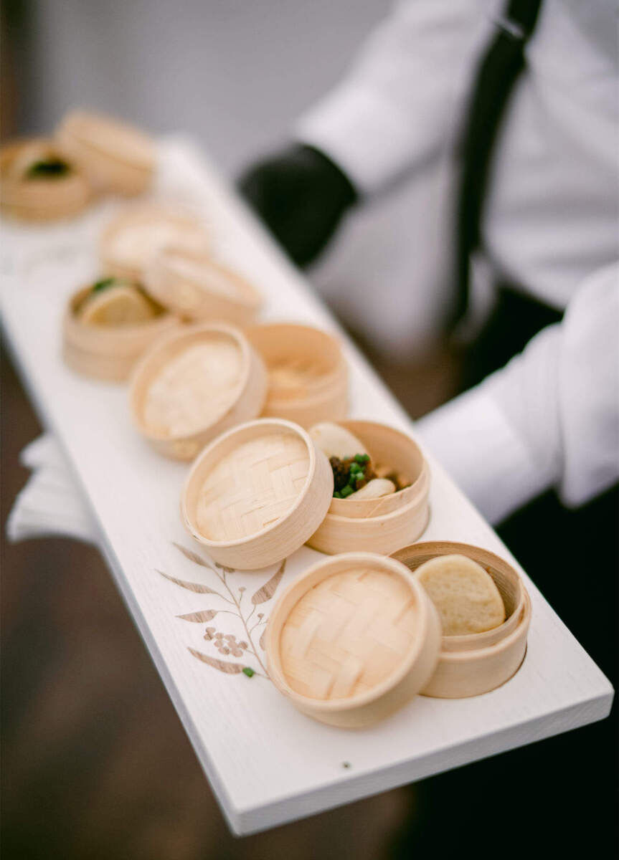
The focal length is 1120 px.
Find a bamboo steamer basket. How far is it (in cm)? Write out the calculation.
Position in the image: (352, 640)
Opposite edges: (290, 698), (416, 581)
Size in the image = sqrt((416 - 290)^2 + (698 - 581)^2) = 172 px
Actual size: about 8.3 cm
Depth = focal length * actual size / size in the image = 1120 * 8.3 / 172 = 54.0 cm
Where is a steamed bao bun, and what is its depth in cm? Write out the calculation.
Position in the image: (461, 594)
Opposite edges: (430, 560), (493, 627)
Size in the image = sqrt((493 - 430)^2 + (627 - 560)^2) = 92 px
Actual size: about 4.6 cm
Depth = focal length * actual size / size in the image = 1120 * 4.6 / 92 = 56.0 cm
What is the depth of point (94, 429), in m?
0.710
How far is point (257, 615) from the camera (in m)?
0.589
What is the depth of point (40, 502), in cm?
72.1
